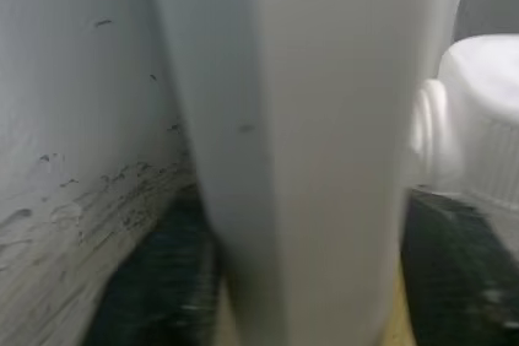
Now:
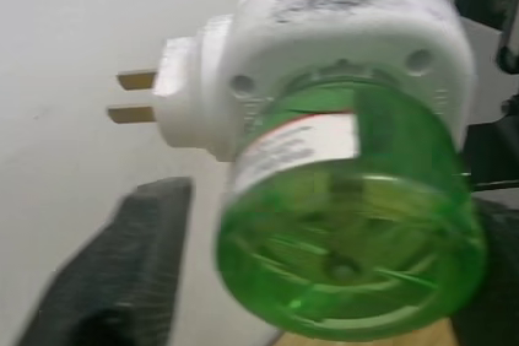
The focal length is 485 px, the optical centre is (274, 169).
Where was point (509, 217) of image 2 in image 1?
on the gripper
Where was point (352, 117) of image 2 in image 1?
out of view
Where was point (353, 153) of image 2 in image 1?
out of view
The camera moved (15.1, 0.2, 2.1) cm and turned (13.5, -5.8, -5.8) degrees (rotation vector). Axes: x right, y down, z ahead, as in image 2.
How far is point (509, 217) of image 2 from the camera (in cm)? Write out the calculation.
In image 1: it moves with the camera, so can't triangulate
Estimated depth ≈ 8.2 cm
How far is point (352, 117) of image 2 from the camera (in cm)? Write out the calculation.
In image 1: out of view, so can't triangulate
Estimated depth ≈ 7.8 cm
